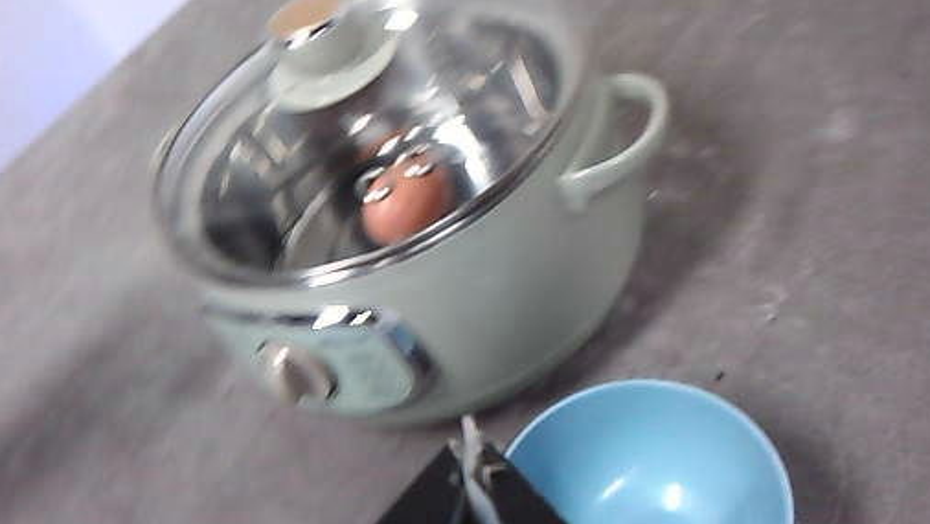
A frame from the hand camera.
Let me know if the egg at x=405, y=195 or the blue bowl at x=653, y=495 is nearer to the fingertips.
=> blue bowl
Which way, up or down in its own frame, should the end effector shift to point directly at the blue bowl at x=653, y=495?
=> down
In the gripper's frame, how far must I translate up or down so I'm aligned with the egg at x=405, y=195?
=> 0.038 m down
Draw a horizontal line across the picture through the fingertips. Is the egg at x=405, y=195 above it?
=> yes
